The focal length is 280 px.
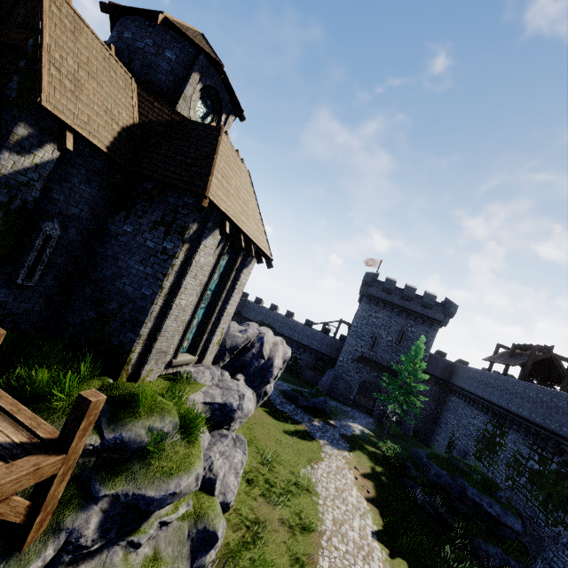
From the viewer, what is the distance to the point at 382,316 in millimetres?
37438

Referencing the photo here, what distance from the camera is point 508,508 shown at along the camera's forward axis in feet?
55.0

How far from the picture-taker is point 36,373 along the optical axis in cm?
703

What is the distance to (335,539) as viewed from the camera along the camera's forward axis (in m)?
11.8

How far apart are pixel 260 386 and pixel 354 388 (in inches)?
1005

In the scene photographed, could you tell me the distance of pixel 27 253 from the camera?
294 inches

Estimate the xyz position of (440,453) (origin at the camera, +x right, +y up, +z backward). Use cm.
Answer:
(1269, -1377, -2302)

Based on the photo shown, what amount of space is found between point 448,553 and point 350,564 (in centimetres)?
750

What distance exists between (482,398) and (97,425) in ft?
106

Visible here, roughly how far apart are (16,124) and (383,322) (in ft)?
123

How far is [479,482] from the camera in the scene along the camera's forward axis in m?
18.1

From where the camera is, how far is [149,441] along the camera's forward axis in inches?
269

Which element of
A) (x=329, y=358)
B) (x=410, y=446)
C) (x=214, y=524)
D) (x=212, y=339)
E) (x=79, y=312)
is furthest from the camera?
(x=329, y=358)

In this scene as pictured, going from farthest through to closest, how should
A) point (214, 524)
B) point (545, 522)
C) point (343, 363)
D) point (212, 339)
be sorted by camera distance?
point (343, 363) > point (545, 522) > point (212, 339) > point (214, 524)

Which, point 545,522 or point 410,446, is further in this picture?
point 410,446

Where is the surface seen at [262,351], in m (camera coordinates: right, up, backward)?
(-1.19, -3.66, -15.52)

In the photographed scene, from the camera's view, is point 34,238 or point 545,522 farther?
point 545,522

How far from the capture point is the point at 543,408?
1941 cm

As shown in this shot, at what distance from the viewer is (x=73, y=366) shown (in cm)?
805

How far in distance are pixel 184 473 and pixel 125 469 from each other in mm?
1323

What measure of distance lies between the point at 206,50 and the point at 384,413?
3835 cm

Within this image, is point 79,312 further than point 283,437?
No

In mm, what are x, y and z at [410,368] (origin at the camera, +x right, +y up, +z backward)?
(12364, -8286, -27766)
